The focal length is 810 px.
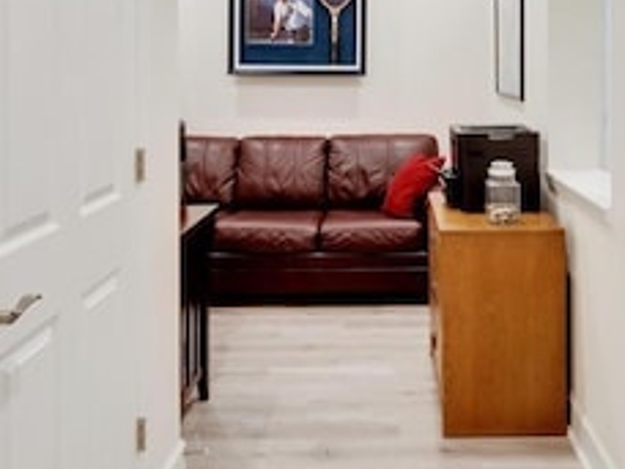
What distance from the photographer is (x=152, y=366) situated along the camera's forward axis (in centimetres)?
252

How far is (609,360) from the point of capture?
2569mm

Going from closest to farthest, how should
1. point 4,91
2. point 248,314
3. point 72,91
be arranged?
1. point 4,91
2. point 72,91
3. point 248,314

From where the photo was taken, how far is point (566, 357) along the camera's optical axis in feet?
10.2

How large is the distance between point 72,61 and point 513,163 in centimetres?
216

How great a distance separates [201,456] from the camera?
3.08 meters

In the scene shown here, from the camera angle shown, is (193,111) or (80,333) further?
(193,111)

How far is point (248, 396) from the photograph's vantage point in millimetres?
3622

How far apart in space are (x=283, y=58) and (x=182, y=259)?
108 inches

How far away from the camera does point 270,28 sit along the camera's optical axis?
18.1 ft

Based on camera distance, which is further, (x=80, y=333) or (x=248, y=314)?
(x=248, y=314)

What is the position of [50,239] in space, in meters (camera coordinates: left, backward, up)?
(0.52, -1.73, 0.00)

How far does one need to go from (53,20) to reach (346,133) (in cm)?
405

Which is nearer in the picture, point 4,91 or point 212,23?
point 4,91

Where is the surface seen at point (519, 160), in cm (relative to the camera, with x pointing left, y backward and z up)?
(-91, -344, 33)

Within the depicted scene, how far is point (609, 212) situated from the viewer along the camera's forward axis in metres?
2.48

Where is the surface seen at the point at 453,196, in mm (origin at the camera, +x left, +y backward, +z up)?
(-640, -3578, 181)

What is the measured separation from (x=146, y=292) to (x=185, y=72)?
3472 millimetres

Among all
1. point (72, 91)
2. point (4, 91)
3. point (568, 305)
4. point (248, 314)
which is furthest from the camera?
point (248, 314)

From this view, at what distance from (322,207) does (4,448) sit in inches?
154

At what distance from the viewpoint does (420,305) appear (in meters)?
4.92

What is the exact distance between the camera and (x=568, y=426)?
3.14 metres

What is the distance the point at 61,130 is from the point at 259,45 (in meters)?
3.93
